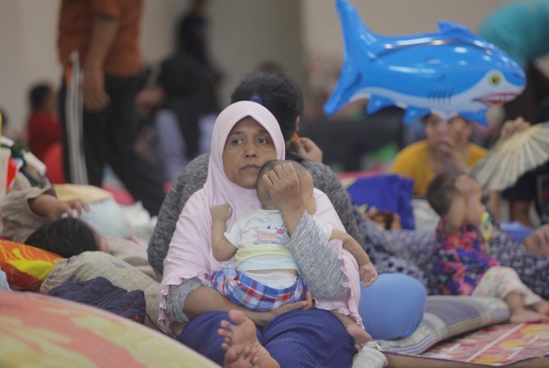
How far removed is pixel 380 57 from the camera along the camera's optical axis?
18.9 ft

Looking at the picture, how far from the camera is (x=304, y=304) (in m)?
4.25

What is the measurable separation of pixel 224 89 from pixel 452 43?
47.2 feet

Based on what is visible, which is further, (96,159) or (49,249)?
(96,159)

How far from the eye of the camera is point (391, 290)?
5.27 m

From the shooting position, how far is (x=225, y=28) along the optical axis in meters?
20.1

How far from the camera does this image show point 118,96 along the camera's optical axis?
8.76m

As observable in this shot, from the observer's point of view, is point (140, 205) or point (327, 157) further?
point (327, 157)

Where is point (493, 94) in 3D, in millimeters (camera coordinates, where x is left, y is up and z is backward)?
(-697, 286, -5789)

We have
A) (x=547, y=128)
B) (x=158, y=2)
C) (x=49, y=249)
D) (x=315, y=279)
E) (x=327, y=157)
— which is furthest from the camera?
(x=158, y=2)

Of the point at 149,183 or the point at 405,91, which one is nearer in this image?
the point at 405,91

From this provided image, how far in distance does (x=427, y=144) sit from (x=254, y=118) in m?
4.06

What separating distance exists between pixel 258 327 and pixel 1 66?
10.3m

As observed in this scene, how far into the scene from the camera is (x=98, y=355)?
3.05 metres

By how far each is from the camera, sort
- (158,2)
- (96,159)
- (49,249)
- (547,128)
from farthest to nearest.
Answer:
(158,2)
(96,159)
(547,128)
(49,249)

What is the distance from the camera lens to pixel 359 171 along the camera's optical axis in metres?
12.0

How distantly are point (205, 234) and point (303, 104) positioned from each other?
790 millimetres

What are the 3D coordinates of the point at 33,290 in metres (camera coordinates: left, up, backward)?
(0.66, -0.29, -4.95)

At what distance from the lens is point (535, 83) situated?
342 inches

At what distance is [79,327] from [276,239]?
45.9 inches

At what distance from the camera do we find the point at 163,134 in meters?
12.6

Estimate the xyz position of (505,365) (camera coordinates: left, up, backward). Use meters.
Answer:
(-0.61, -0.48, -4.82)

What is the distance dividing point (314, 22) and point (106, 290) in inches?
445
